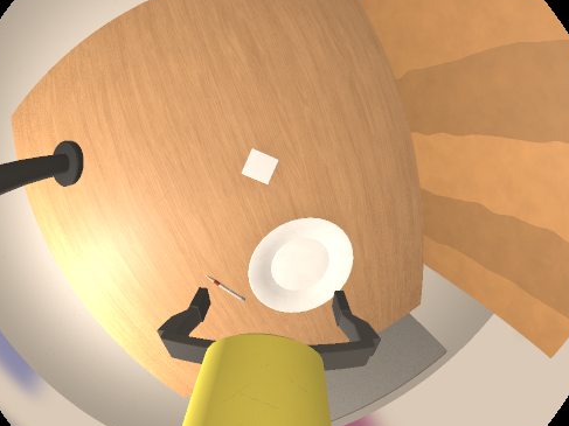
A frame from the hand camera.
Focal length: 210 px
Report the point-to-point distance between the plate at pixel (300,265) and the pencil at pixel (226,288).
approximately 0.157 m
Guess how far the point at (379,156) is from the lens.
approximately 0.396 m
I need the actual distance from the point at (171,28) to the block at pixel (259,166), not the on-screen one.
approximately 0.322 m
If I'm looking through this camera, how far away is the plate at pixel (300,265)?
approximately 0.417 m
Work out how far the pencil at pixel (226,288) is from the camera's viewpoint.
approximately 0.391 m
